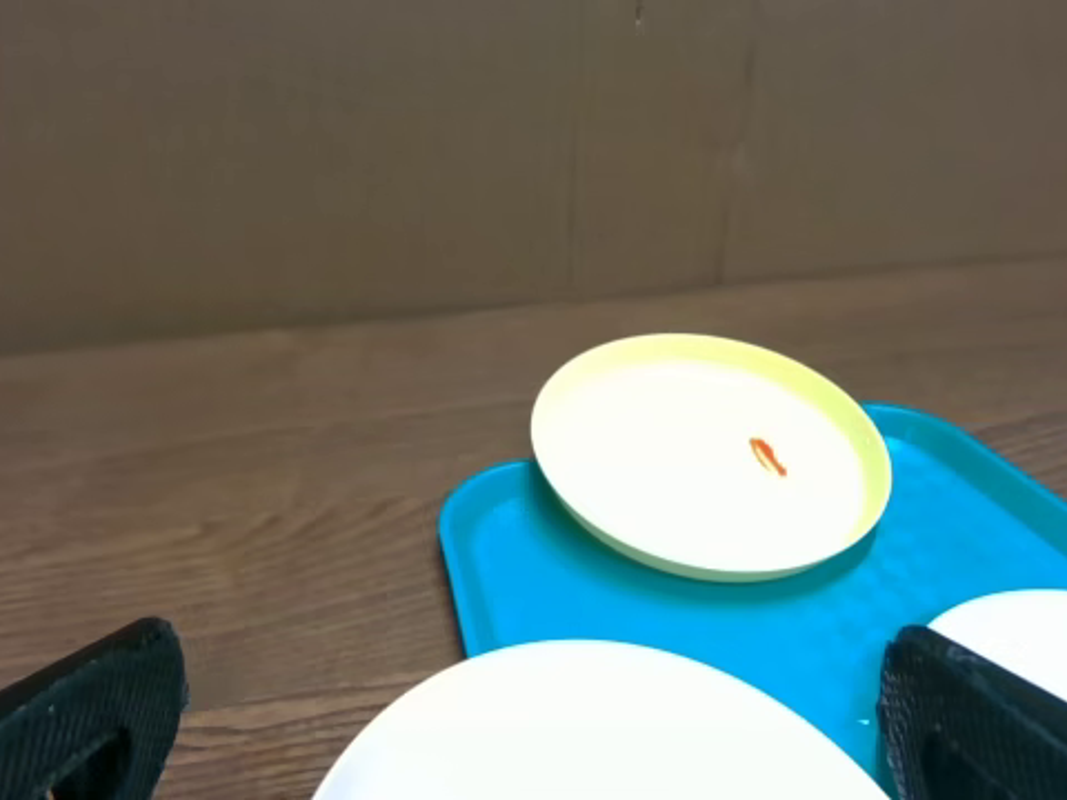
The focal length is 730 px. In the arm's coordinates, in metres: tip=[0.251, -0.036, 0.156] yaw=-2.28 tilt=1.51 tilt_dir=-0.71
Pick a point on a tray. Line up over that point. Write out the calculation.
Tray: pixel (976, 534)
Going straight down, the gripper lands: below the image
Offset right in the image: about 0.223 m
Offset up in the image: about 0.213 m
Image right, in the arm's axes = (cos(yaw), sin(yaw)) = (cos(-2.28), sin(-2.28)) = (-0.651, -0.759)
Image up, in the arm's axes = (-sin(yaw), cos(yaw)) = (0.759, -0.651)
Move = offset right * image right + offset up * image up = 0.223 * (-0.651, -0.759) + 0.213 * (0.759, -0.651) = (0.016, -0.308) m
Goal = tip + move = (0.251, -0.036) + (0.016, -0.308) = (0.267, -0.344) m
Distance to move = sqrt(0.016^2 + (-0.308)^2) = 0.308 m
Lined up before the move (within 0.02 m)? 0.308 >= 0.02, so no
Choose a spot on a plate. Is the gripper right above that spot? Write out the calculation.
Plate: pixel (714, 456)
Going straight down, the gripper lands: below the image
Offset right in the image: about 0.100 m
Offset up in the image: about 0.265 m
Image right, in the arm's axes = (cos(yaw), sin(yaw)) = (cos(-2.28), sin(-2.28)) = (-0.651, -0.759)
Image up, in the arm's axes = (-sin(yaw), cos(yaw)) = (0.759, -0.651)
Move = offset right * image right + offset up * image up = 0.100 * (-0.651, -0.759) + 0.265 * (0.759, -0.651) = (0.136, -0.248) m
Goal = tip + move = (0.251, -0.036) + (0.136, -0.248) = (0.387, -0.284) m
Distance to move = sqrt(0.136^2 + (-0.248)^2) = 0.283 m
Lined up (within 0.02 m)? 0.283 >= 0.02, so no
